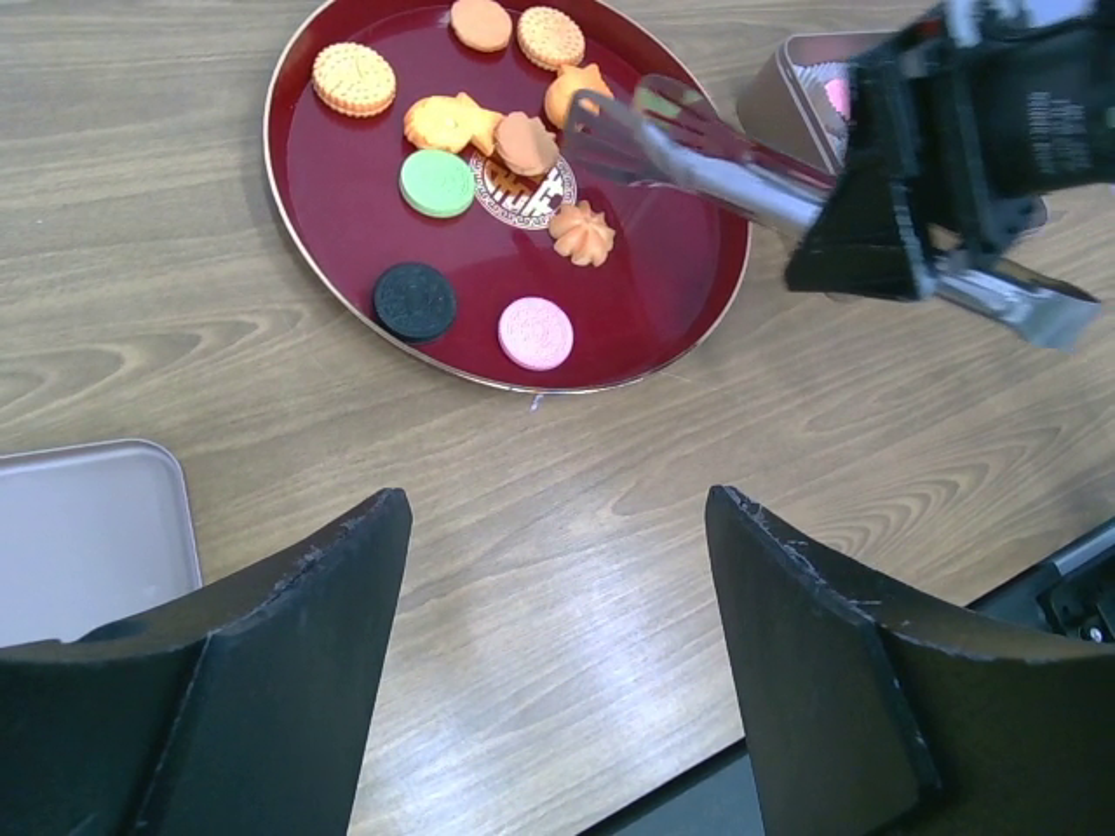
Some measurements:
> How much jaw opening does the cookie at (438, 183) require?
Roughly 0.044 meters.
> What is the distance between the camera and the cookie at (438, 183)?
Looks like 0.397 meters.
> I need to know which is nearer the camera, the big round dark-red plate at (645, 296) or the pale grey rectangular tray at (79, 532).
The pale grey rectangular tray is closest.
